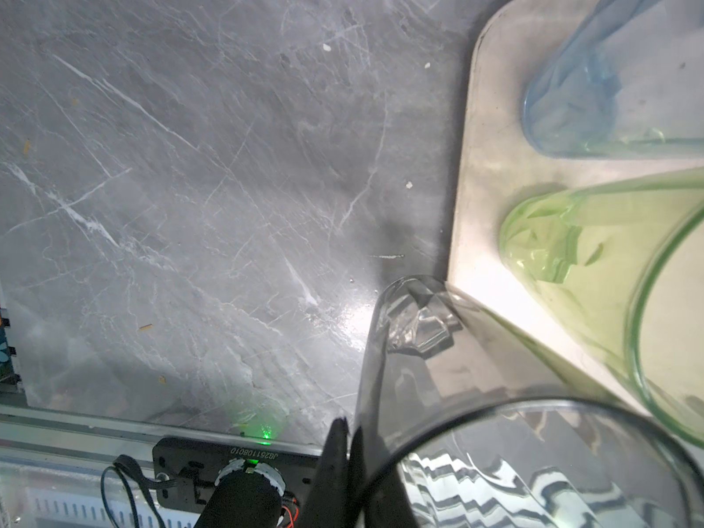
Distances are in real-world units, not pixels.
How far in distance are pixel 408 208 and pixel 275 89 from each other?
0.411 ft

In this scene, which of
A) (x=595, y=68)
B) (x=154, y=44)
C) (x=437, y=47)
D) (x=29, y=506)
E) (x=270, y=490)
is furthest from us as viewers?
(x=29, y=506)

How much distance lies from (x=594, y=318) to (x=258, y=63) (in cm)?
24.2

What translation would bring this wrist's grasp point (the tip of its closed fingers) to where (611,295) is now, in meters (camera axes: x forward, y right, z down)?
(-0.001, 0.082, -0.042)

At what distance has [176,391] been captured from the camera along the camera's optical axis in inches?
11.03

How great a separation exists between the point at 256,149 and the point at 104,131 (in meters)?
0.12

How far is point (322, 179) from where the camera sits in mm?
225

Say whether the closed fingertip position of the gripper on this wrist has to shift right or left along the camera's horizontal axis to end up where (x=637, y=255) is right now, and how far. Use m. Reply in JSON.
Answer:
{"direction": "right", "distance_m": 0.085}

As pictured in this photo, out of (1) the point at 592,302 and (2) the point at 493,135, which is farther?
(2) the point at 493,135

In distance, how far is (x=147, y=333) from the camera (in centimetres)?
27.1

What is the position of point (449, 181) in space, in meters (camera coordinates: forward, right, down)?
(0.214, 0.071, -0.056)

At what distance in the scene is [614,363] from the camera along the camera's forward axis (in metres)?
0.09

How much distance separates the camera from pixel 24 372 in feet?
0.97

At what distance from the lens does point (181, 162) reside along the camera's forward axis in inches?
9.25

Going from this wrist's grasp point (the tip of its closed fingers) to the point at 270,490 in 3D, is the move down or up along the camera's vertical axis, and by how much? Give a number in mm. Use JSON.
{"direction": "down", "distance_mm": 138}

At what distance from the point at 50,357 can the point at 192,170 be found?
230mm

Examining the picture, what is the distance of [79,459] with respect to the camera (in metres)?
0.31

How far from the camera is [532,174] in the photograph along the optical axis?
0.20 meters

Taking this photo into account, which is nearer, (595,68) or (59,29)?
(595,68)

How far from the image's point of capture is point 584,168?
0.20m

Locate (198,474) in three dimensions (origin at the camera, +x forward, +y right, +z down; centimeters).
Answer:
(27.9, -14.3, 18.5)

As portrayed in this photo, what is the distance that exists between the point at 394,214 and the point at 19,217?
321 millimetres

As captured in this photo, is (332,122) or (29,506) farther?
(29,506)

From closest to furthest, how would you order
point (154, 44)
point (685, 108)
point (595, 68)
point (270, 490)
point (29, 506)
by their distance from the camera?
point (685, 108) → point (595, 68) → point (154, 44) → point (270, 490) → point (29, 506)

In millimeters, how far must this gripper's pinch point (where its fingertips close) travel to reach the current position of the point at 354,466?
21

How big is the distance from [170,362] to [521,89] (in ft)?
1.14

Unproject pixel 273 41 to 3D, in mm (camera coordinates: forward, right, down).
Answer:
(209, -54, -146)
